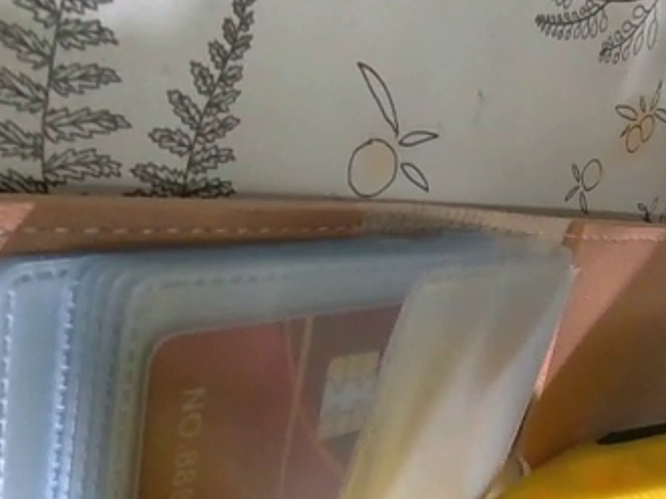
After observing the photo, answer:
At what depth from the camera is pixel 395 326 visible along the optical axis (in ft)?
0.32

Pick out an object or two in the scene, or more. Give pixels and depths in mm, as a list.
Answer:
- red credit card (250,429): 85 mm

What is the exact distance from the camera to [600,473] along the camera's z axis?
0.424 ft

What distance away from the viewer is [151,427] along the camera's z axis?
0.08 meters

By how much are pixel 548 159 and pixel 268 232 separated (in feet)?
0.20

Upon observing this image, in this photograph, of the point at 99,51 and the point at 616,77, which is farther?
the point at 616,77

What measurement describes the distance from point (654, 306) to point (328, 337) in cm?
9.0

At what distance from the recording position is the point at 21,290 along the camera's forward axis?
70 mm

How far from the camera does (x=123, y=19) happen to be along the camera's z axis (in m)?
0.08

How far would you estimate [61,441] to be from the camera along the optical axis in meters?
0.07

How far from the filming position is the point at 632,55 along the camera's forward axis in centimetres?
13.5

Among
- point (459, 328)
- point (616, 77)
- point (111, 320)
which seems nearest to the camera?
point (111, 320)

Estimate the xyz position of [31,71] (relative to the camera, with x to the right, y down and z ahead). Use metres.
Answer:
(-0.028, -0.016, 0.074)

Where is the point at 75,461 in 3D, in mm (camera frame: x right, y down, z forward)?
(-25, 21, 75)

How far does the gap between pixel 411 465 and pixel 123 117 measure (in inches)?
2.40

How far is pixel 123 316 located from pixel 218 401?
1.5cm

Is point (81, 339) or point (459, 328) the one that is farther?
point (459, 328)

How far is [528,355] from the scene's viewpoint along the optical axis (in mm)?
122
